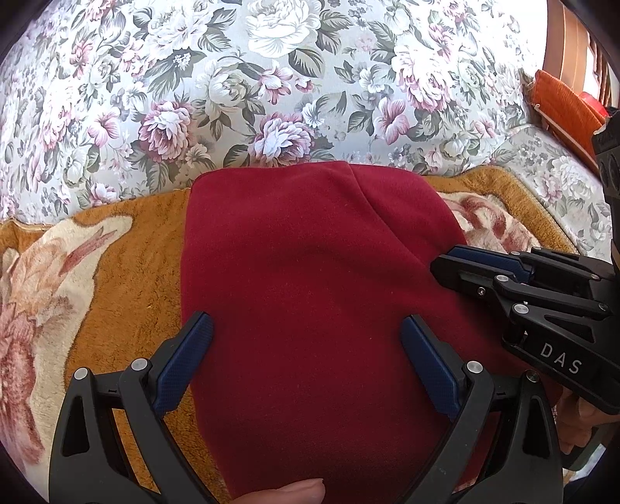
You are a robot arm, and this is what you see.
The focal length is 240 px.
Give me the range from the camera to the red cloth at (310, 294). Answer in cm. Round it. Tell me briefly.

The range from the camera to the red cloth at (310, 294) is 12 cm.

How far do you reckon the fuzzy blanket at (116, 271) is from point (317, 130) in cm? Round it. Tell me briefly.

A straight line from the fuzzy blanket at (116, 271) to point (317, 130) would be 28 cm long.

Taking 40 cm as the threshold, is the flowery cushion at (272, 77) beyond it from the camera? Reply YES or NO.

NO

